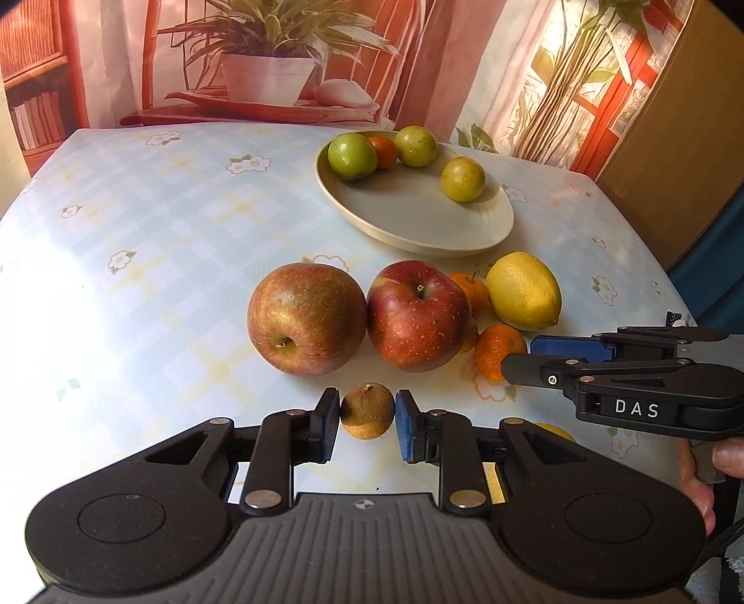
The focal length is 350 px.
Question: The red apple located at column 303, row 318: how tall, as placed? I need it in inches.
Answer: 2.3

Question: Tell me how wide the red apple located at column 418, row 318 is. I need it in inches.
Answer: 2.3

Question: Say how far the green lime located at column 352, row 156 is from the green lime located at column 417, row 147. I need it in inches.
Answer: 3.3

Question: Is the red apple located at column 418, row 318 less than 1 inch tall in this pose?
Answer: No

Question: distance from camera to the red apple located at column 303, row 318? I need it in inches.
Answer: 6.4

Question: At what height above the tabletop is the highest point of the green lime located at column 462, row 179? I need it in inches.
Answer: 1.7

